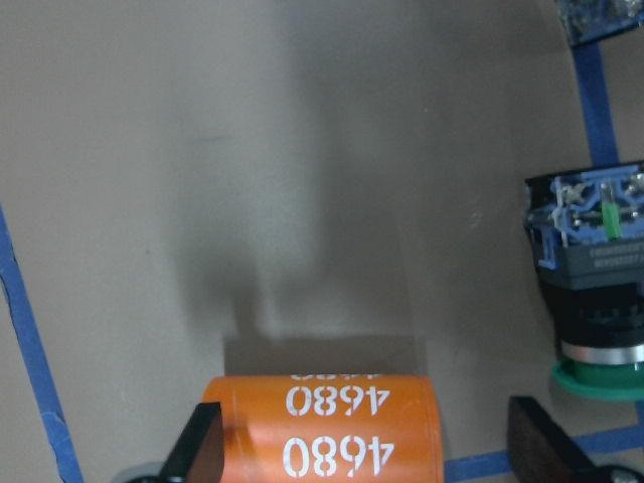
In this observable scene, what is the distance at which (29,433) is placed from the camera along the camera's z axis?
0.20m

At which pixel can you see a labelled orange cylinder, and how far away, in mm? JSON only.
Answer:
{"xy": [323, 429], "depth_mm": 150}

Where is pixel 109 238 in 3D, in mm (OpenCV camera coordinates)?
(-87, -2, 188)

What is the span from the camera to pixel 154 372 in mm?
194

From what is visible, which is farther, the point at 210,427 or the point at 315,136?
the point at 315,136

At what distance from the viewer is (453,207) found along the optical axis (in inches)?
7.11

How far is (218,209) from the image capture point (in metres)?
0.18

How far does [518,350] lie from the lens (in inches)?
7.34

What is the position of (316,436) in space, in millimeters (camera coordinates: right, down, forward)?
(-3, 62, 149)

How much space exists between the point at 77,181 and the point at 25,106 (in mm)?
36

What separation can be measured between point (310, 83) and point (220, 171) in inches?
1.91

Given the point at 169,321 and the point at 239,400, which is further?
the point at 169,321

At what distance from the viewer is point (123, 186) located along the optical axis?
185 mm

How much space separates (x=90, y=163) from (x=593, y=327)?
0.20 meters

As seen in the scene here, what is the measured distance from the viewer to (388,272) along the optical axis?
18.5 cm

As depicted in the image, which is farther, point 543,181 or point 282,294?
point 282,294

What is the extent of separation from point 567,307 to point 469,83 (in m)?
0.09

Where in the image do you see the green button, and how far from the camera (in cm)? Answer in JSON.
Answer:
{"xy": [598, 291], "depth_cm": 15.6}

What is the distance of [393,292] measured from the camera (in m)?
0.19
